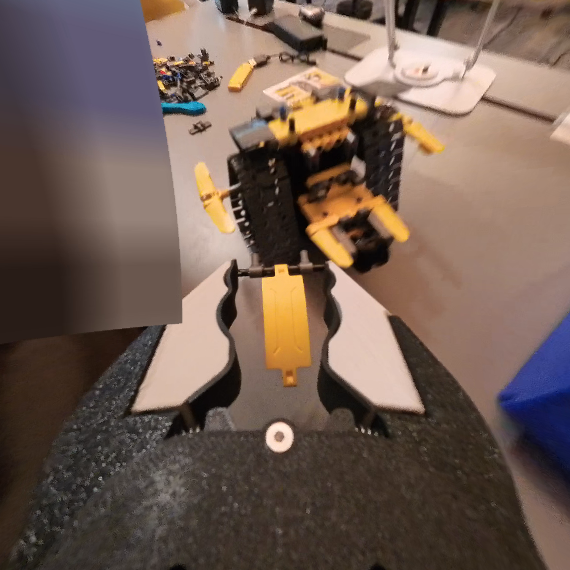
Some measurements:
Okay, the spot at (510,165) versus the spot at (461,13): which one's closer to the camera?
the spot at (510,165)

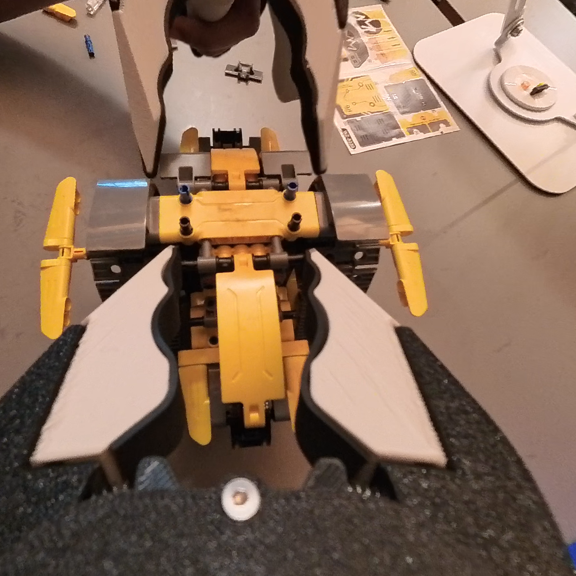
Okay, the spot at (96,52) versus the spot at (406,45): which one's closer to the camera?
the spot at (96,52)

